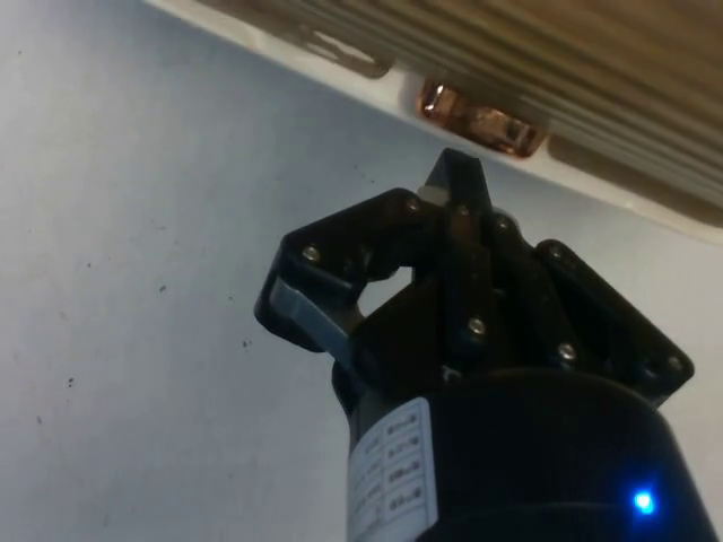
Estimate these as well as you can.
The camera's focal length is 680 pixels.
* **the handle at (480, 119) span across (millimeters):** 12
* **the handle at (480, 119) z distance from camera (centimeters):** 23.5
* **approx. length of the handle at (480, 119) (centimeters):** 4.7
